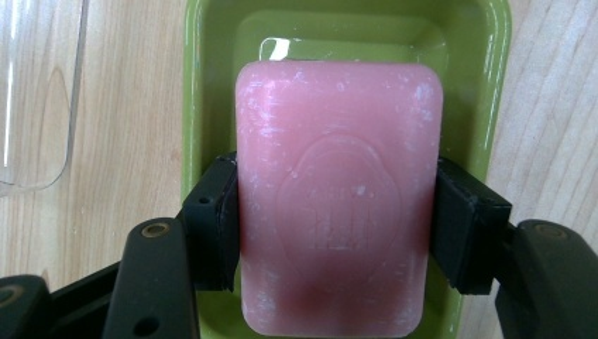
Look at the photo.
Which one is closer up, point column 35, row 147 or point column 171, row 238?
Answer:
Point column 171, row 238 is closer.
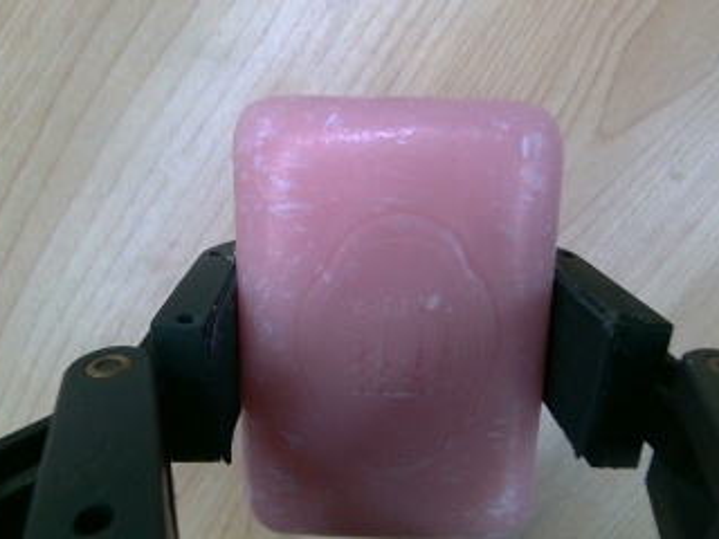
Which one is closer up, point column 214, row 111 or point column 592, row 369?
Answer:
Point column 592, row 369 is closer.
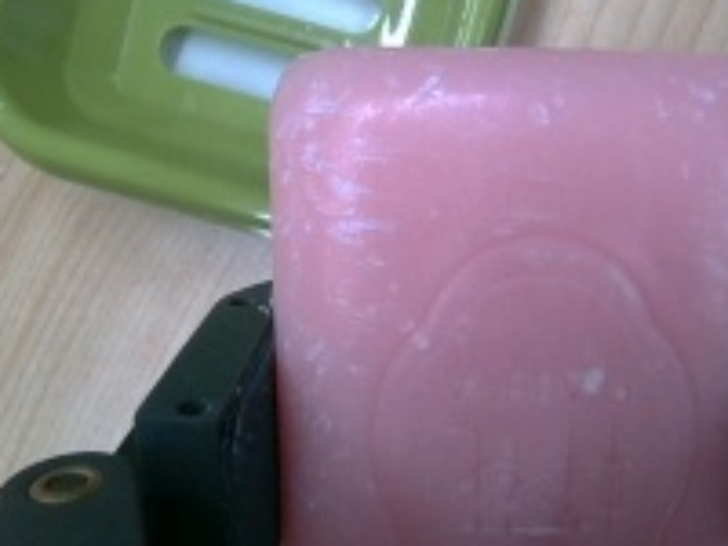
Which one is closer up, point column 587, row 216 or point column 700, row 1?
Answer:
Point column 587, row 216 is closer.
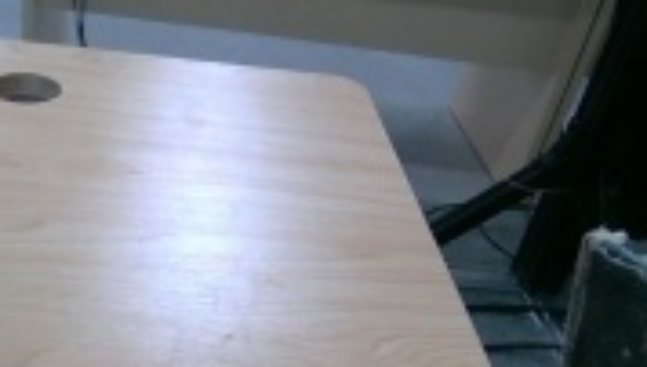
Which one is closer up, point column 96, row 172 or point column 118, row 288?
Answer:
Point column 118, row 288 is closer.
